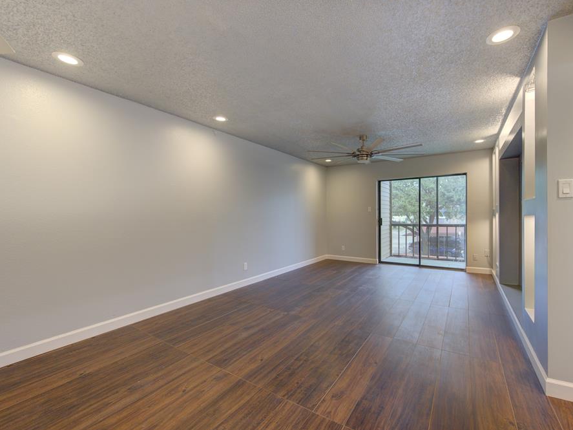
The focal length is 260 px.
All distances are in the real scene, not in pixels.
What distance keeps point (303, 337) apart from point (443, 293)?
2.62 meters

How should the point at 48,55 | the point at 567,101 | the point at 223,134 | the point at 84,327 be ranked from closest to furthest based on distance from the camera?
the point at 567,101 < the point at 48,55 < the point at 84,327 < the point at 223,134

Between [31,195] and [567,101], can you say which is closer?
[567,101]

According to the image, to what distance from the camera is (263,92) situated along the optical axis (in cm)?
287

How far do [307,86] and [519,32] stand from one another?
5.60 ft

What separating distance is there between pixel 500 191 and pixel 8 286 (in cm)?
625

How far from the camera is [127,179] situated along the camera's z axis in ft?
9.99

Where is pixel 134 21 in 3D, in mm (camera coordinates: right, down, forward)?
(-1061, -1358, 1824)

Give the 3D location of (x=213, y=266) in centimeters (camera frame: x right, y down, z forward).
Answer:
(-113, 80, 402)

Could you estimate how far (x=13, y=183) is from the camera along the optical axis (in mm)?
2305

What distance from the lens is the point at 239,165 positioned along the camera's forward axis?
4.53m

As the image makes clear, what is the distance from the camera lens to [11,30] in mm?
1922

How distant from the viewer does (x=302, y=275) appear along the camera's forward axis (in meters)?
5.25

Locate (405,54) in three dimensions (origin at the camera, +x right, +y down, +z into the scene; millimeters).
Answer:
(1006, -1354, 2173)

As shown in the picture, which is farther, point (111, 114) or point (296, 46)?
point (111, 114)

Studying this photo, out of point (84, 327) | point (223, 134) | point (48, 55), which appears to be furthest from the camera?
point (223, 134)

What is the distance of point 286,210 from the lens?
5.63 m

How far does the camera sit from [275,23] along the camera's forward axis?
1836 millimetres

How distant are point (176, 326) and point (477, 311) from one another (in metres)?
3.71

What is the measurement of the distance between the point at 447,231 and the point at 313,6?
19.3 ft

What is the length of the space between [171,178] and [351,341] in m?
2.94

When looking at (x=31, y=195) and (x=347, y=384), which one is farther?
(x=31, y=195)

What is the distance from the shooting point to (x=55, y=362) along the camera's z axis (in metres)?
2.28
